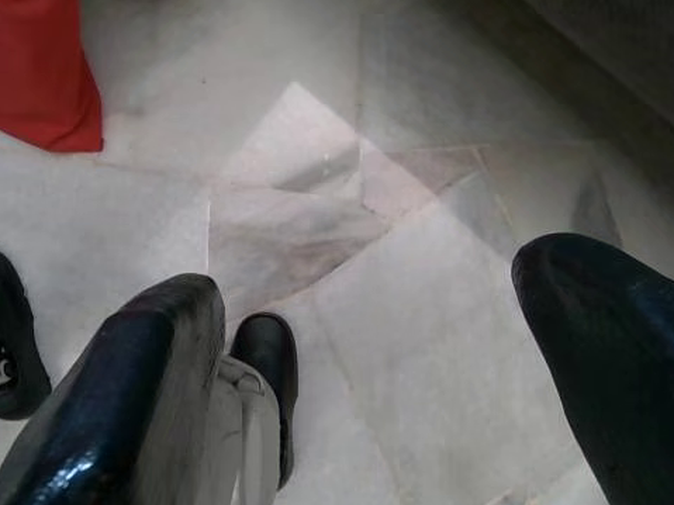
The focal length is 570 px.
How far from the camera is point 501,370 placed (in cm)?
64.4

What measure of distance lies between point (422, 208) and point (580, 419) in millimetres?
566

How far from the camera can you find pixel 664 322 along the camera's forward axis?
0.069 m

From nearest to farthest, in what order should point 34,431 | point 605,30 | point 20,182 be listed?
point 34,431, point 605,30, point 20,182

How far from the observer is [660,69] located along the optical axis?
0.378 m

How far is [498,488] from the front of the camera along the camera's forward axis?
2.111 feet

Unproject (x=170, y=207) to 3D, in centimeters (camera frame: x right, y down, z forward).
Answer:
(-18.9, -5.1, 62.5)

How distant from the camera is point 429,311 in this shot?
2.106 feet

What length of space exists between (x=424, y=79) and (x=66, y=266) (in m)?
0.457

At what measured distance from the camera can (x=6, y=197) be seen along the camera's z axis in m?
0.611

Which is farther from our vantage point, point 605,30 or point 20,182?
point 20,182

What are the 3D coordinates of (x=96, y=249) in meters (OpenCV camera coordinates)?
(-0.273, -0.004, 0.620)

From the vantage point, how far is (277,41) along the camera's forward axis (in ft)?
2.067

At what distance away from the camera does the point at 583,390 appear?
0.277 ft

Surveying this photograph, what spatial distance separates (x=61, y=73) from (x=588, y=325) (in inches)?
22.72

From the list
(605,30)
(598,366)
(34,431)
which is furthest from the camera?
(605,30)

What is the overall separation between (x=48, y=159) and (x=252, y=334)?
30.1cm

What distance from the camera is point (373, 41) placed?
640mm

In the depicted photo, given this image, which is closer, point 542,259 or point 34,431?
point 34,431

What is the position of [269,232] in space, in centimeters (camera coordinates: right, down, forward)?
(-7.8, -2.3, 63.3)

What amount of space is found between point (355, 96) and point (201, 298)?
583 mm

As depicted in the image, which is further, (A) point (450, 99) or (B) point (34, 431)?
(A) point (450, 99)

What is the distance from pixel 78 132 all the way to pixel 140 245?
0.458ft
